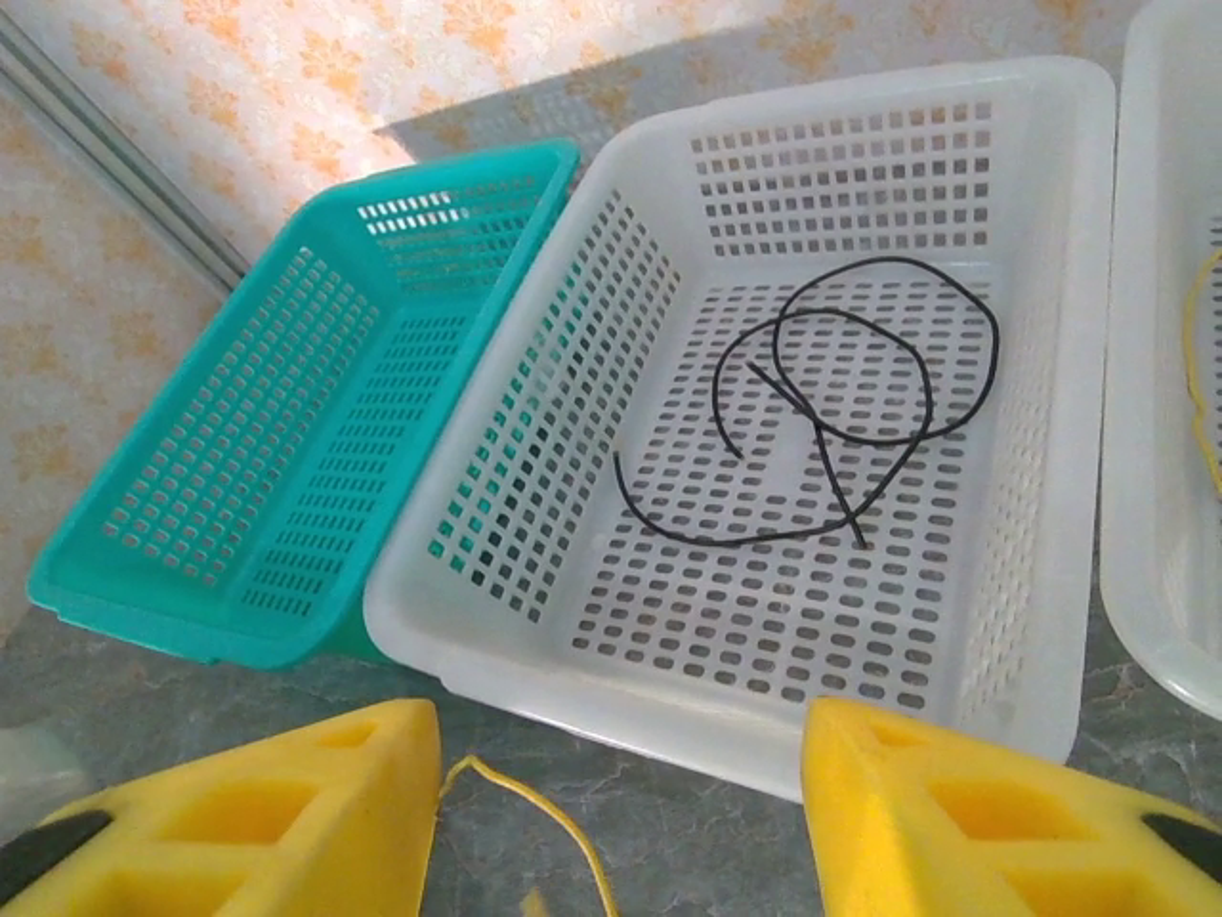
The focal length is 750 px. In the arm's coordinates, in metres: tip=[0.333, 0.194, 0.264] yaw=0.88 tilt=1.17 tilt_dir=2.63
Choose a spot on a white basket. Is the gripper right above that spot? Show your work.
White basket: pixel (520, 587)
Going straight down, the gripper lands: below the picture
Gap right in the picture ≈ -0.142 m
Gap up in the picture ≈ 0.154 m
Picture right, in the arm's axes = (cos(yaw), sin(yaw)) = (cos(0.88), sin(0.88)) = (0.637, 0.771)
Picture up, in the arm's axes = (-sin(yaw), cos(yaw)) = (-0.771, 0.637)
Move = gap right * picture right + gap up * picture up = -0.142 * (0.637, 0.771) + 0.154 * (-0.771, 0.637) = (-0.209, -0.011) m
New position = tip + move = (0.333, 0.194) + (-0.209, -0.011) = (0.124, 0.183) m
Length of the move = sqrt((-0.209)^2 + (-0.011)^2) = 0.209 m
Lined up (within 0.02 m)? 0.209 >= 0.02, so no
